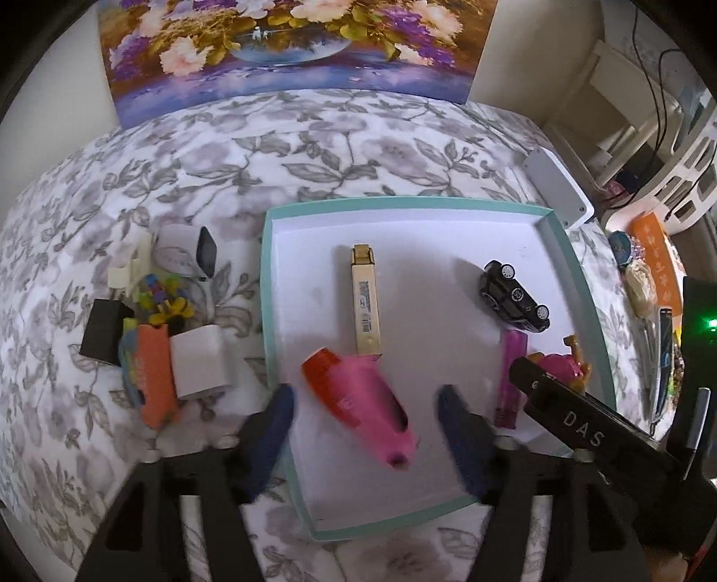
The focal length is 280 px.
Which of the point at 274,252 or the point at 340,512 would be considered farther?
the point at 274,252

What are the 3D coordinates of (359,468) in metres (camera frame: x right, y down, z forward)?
(-0.003, 0.104, 0.165)

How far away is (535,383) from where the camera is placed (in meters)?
0.133

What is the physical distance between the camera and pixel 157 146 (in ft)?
0.772

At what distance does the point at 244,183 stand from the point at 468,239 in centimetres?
21.8

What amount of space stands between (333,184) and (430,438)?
229 mm

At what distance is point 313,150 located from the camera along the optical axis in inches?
9.77

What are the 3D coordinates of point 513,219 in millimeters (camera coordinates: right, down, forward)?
(157, -100, 245)

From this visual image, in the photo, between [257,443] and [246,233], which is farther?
[246,233]

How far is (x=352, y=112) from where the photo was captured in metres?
0.278

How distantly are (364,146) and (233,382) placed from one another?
0.860ft

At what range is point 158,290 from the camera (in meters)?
0.153

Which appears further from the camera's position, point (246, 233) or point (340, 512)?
point (246, 233)

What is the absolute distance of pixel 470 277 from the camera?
0.221 metres

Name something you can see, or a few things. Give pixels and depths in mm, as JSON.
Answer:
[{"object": "dog", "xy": [556, 367], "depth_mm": 149}, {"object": "pink watch", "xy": [372, 408], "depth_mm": 143}]

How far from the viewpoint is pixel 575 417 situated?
0.280 feet

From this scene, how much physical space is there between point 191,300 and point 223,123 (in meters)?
0.246

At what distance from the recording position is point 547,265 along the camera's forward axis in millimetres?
242
